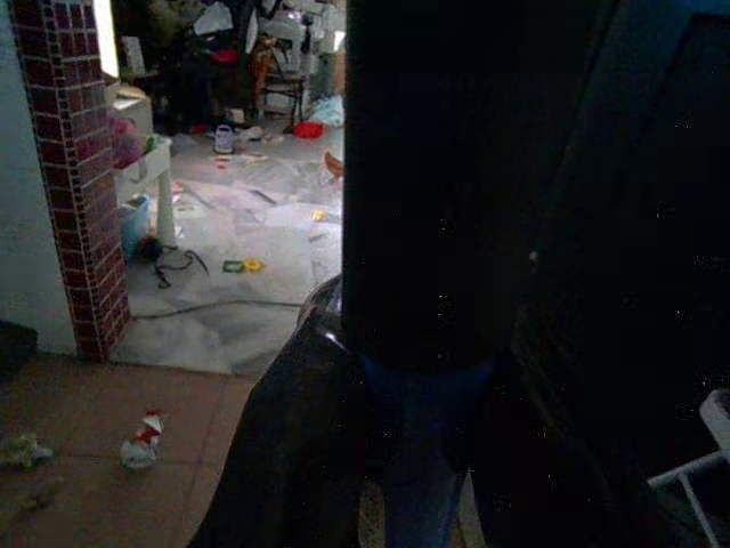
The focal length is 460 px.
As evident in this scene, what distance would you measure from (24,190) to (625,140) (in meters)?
1.231

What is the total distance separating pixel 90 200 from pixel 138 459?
573mm

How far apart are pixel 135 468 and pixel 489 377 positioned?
43.53 inches

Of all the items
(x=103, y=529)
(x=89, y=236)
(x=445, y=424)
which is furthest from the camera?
(x=89, y=236)

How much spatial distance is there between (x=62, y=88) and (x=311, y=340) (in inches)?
41.74

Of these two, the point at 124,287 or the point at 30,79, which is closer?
the point at 30,79

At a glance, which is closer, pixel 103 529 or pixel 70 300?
pixel 103 529

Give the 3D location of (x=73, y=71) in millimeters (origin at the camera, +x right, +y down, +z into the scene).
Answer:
(-577, -389, 921)

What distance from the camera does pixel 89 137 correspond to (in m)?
1.009

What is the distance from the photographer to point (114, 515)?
88.7 centimetres

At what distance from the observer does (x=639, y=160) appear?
89.2cm

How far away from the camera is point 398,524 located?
80 millimetres

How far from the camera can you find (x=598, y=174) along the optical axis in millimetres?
932

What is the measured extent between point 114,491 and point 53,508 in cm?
10.2

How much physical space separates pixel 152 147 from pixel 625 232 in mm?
1356

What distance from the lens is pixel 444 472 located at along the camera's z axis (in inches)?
3.08

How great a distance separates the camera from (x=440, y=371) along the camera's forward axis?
0.066 meters

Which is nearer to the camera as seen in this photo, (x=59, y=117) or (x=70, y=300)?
(x=59, y=117)

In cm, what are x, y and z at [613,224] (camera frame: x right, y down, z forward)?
(50.9, -8.9, 95.1)

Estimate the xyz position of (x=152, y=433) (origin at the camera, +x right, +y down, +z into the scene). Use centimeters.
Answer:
(-47.4, 36.8, 103.3)

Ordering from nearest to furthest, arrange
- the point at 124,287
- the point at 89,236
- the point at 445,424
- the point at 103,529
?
the point at 445,424 < the point at 103,529 < the point at 89,236 < the point at 124,287

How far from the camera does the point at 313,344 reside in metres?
0.068

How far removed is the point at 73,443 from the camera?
100.2 centimetres
